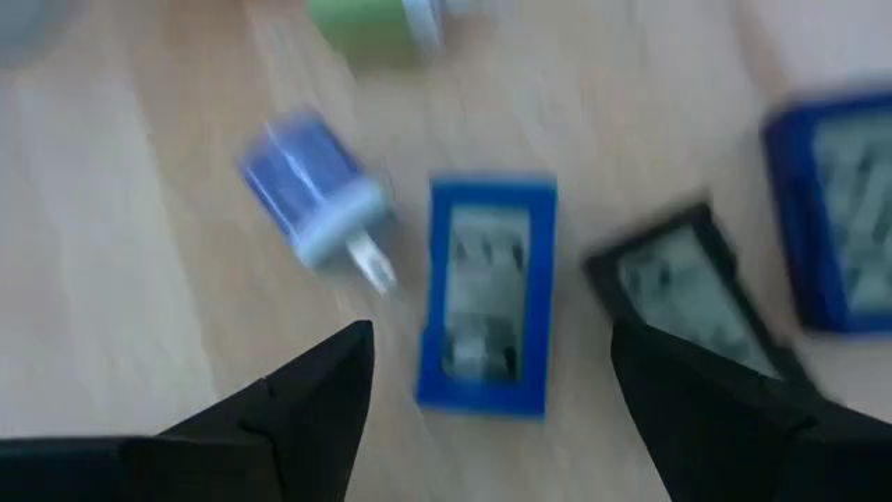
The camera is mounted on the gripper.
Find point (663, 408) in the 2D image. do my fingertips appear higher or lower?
Higher
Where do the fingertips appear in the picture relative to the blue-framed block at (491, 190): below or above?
Below
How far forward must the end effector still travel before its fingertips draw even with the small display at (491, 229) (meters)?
0.039 meters
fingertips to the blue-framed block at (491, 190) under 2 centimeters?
No
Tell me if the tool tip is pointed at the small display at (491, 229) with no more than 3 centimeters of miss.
Yes
